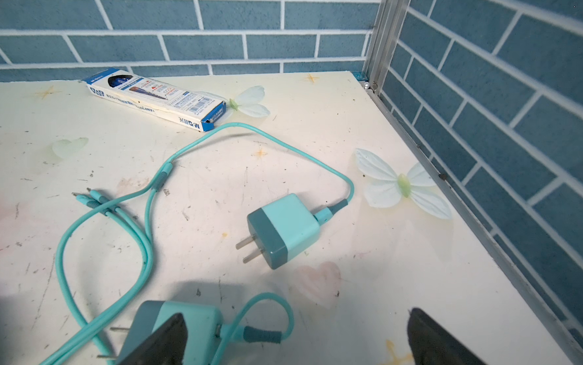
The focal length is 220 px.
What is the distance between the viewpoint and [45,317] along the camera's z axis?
0.14 meters

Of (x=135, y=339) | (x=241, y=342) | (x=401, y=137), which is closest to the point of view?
(x=135, y=339)

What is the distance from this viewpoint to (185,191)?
21.6 cm

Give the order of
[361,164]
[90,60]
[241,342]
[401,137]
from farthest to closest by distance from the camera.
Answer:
[90,60] > [401,137] > [361,164] > [241,342]

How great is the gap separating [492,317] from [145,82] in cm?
43.2

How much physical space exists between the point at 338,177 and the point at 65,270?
241 millimetres

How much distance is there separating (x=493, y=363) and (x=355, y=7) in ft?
1.46

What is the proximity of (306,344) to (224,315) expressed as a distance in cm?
5.8

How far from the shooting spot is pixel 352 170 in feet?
0.81

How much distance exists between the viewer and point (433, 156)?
0.34m

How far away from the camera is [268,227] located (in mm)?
164

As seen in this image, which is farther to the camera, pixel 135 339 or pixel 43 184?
pixel 43 184

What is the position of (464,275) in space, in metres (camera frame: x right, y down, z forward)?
(0.141, 0.071, 0.176)

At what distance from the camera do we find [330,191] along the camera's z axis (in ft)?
0.74

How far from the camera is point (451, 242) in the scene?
196 mm

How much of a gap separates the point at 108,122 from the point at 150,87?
0.216 ft

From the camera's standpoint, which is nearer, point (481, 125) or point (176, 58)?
point (481, 125)

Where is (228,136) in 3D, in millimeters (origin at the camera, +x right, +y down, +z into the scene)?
(-76, -51, 273)

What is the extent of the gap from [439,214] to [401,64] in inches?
11.02

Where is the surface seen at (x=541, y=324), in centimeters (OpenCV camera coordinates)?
(18.4, 9.7, 15.6)

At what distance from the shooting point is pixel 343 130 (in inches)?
11.60

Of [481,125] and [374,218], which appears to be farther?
[481,125]

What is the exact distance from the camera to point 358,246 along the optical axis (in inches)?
7.41
